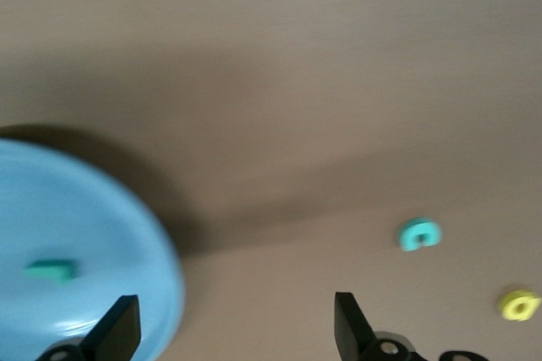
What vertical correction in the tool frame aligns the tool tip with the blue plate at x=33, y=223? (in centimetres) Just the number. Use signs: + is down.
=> -2.5
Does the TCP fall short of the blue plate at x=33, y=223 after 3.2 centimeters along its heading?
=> Yes
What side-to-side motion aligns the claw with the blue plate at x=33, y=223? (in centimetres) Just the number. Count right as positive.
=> -13.3
